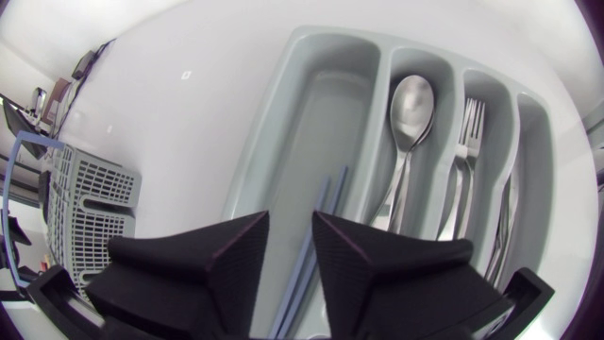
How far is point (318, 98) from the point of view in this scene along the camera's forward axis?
211 millimetres

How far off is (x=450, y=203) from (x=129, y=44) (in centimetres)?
80.5

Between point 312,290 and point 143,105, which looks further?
point 143,105

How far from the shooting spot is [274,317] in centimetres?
16.3

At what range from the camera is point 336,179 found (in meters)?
0.186

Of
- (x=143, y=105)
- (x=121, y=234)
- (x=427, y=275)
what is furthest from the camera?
(x=143, y=105)

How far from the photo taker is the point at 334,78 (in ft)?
0.692

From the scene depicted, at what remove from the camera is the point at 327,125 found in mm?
202

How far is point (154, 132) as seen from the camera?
273 mm

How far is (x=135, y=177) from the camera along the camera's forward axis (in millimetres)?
243

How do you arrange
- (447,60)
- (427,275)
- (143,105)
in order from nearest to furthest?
(427,275)
(447,60)
(143,105)

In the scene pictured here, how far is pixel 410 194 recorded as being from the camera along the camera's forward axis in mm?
161

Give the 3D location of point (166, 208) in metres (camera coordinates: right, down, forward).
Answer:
(-0.157, 0.061, 0.229)

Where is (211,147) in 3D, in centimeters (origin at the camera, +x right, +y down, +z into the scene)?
(-9.3, -1.3, 23.3)

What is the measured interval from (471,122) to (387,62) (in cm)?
10.5

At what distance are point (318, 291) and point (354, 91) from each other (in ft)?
0.592

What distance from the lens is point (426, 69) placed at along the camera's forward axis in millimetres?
150

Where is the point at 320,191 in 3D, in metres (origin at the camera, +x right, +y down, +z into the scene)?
(0.024, 0.028, 0.187)

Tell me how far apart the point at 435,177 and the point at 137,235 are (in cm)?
35.8

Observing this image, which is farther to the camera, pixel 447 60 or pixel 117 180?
pixel 117 180

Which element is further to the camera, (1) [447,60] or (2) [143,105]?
(2) [143,105]

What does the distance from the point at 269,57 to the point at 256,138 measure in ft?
0.484

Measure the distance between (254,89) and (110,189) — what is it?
0.744 ft
